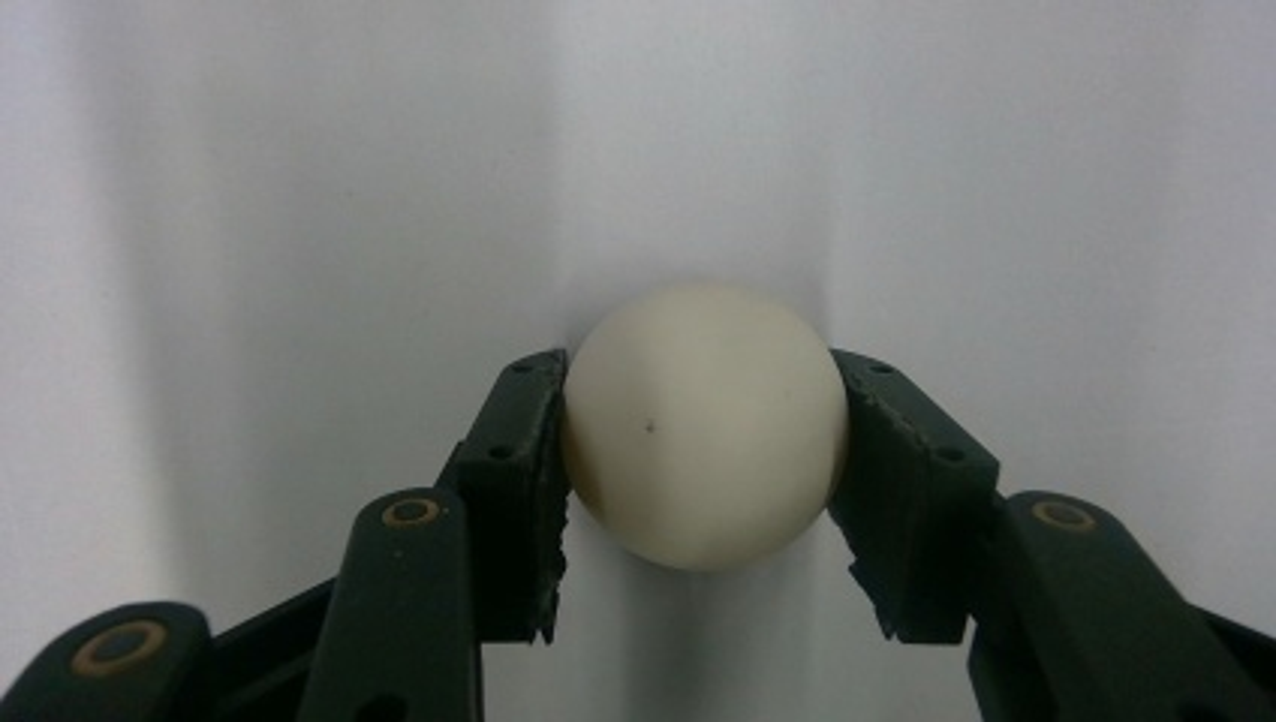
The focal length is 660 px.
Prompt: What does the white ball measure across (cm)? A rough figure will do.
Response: 3 cm.

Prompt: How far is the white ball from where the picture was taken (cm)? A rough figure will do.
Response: 7 cm.

